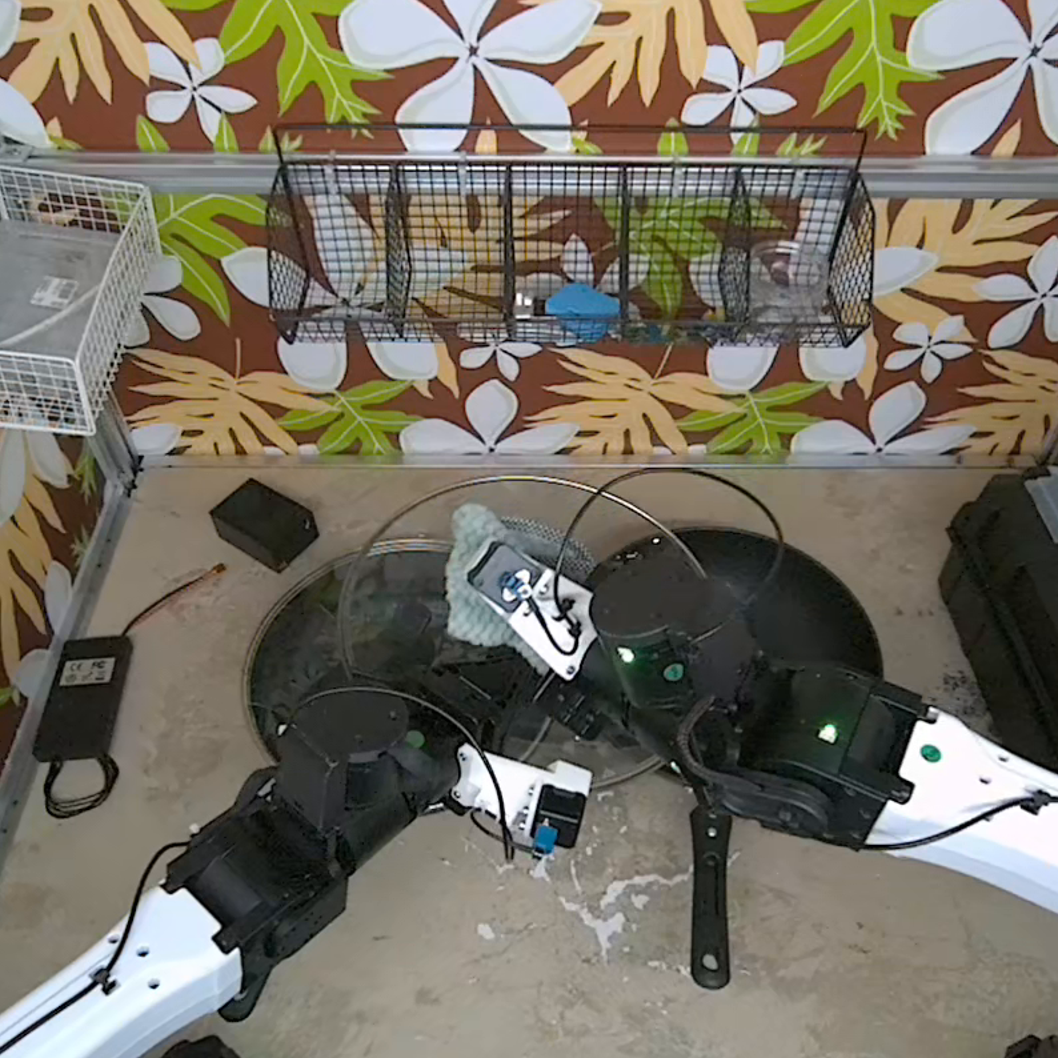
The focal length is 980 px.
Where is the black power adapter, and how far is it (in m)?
(85, 701), 1.001 m
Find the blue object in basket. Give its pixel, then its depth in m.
(586, 309), 0.952 m
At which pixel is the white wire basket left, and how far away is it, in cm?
(13, 296), 87.1 cm
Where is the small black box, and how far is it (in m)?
(253, 517), 1.146 m
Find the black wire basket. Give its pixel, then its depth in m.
(633, 239), 0.996 m
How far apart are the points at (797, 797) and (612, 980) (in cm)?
45.8
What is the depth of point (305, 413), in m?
1.219
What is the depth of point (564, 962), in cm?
85.3
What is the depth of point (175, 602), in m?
1.096
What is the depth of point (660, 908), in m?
0.886
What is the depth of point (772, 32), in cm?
86.0
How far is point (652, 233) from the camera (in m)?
0.995
